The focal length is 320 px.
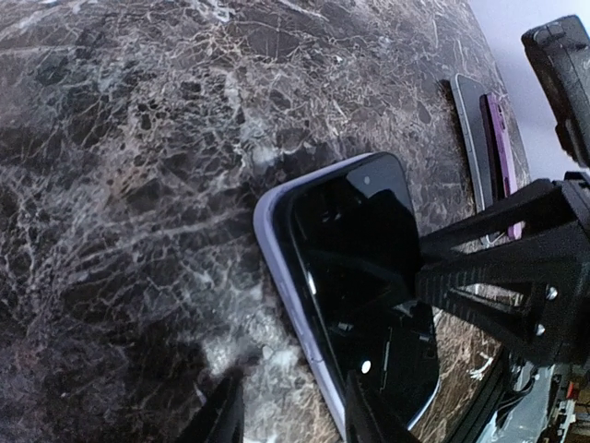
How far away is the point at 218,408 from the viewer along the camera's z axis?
7.0 cm

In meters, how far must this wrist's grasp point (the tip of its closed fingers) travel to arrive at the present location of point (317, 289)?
0.036

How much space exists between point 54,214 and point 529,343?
189mm

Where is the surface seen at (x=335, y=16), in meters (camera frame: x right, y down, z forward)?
(0.028, -0.119, 0.155)

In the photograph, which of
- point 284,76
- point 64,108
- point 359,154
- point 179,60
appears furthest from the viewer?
point 359,154

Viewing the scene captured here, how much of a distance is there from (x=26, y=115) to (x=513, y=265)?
180 millimetres

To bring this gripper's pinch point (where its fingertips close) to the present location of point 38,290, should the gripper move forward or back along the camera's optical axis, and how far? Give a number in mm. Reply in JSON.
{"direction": "back", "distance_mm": 18}

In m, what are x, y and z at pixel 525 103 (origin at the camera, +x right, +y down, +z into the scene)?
(0.378, -0.188, 0.378)

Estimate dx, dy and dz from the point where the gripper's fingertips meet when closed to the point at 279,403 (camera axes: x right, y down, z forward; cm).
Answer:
(-0.6, 2.1, 2.4)

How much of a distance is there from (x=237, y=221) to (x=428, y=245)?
0.104m

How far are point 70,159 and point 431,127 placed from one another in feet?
0.689

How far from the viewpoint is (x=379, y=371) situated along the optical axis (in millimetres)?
127

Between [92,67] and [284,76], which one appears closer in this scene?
[92,67]

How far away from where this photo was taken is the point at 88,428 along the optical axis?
2.97 inches

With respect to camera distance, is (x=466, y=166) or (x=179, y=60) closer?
(x=179, y=60)

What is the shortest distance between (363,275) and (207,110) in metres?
0.087

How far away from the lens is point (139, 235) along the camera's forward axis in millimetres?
94

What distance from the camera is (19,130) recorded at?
0.072 meters

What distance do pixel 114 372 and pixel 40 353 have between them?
2.6cm

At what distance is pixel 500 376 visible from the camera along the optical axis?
0.260 m

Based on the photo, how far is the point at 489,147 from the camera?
0.791 ft

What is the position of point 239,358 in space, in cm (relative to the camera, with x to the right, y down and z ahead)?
(-1.8, 5.0, 10.9)

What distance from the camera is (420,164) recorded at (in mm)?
184

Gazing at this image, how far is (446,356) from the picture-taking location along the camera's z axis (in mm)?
190

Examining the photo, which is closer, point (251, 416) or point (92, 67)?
point (92, 67)

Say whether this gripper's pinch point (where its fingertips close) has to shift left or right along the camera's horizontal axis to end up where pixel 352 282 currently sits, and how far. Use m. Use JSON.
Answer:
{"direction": "right", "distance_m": 0.023}

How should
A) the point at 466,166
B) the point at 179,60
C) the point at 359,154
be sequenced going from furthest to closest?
the point at 466,166 → the point at 359,154 → the point at 179,60
